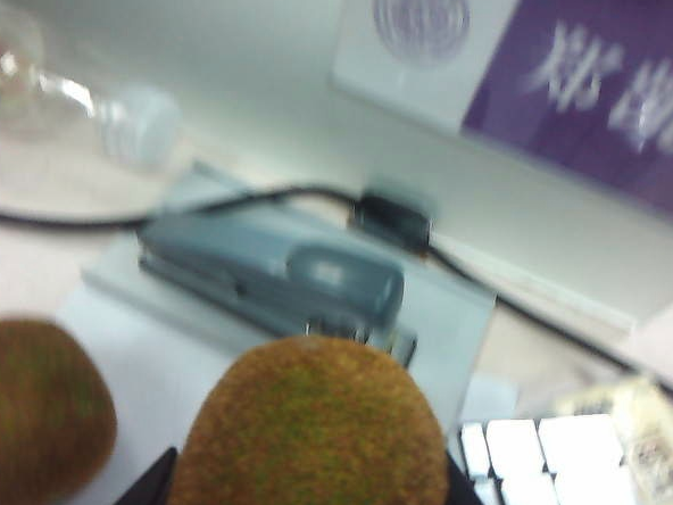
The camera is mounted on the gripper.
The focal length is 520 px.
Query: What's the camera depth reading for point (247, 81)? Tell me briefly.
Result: Measured from the camera, point (247, 81) is 260mm away.
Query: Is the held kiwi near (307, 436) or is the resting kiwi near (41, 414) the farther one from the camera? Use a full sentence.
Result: From the camera's viewpoint, the farther of the held kiwi near (307, 436) and the resting kiwi near (41, 414) is the resting kiwi.
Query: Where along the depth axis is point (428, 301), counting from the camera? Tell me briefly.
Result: Along the camera's viewing axis, point (428, 301) is 259mm out.
